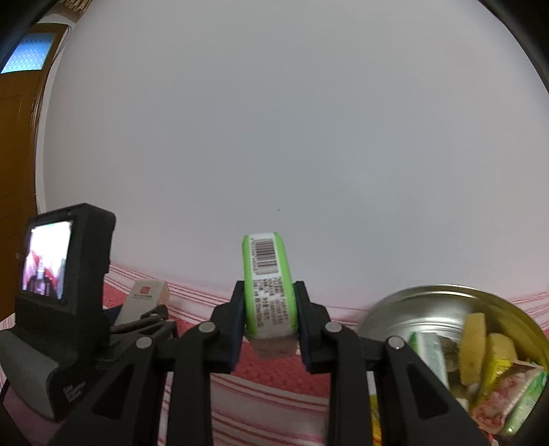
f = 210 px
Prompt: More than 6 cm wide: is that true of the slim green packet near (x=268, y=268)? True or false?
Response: False.

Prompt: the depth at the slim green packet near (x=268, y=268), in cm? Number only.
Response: 11.3

